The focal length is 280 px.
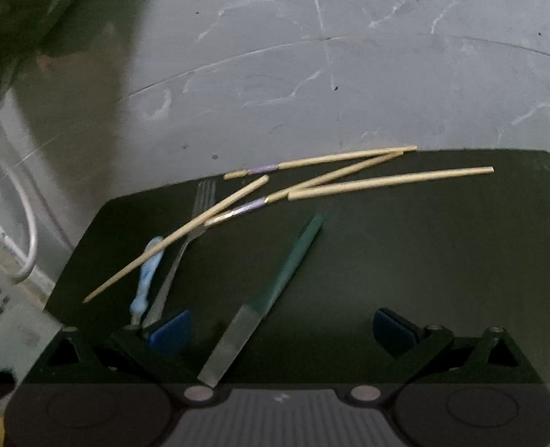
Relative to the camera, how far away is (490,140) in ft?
0.880

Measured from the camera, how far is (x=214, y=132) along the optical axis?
0.319 metres

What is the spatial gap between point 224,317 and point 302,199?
0.139 metres

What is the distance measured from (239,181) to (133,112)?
0.163 m

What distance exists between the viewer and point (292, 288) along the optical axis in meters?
0.210

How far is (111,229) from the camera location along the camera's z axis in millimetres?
335

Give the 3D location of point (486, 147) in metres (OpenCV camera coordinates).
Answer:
(0.264, -0.101, 0.276)

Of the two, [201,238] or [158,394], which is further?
[201,238]

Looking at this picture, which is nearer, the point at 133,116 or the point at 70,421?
the point at 70,421

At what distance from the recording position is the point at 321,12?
212mm

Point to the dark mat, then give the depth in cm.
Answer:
(433,263), 19.3 cm

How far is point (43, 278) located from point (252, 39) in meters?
0.608

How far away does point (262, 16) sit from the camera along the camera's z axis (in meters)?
0.221

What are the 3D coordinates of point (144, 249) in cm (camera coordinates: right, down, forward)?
(-14.2, 2.7, 28.5)

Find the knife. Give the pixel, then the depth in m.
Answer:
[264,301], 0.203 m

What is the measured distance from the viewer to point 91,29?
22.0cm

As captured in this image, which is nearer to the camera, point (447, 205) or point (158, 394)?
point (158, 394)

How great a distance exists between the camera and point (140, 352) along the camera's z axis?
73 millimetres

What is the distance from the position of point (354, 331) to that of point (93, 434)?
0.553ft
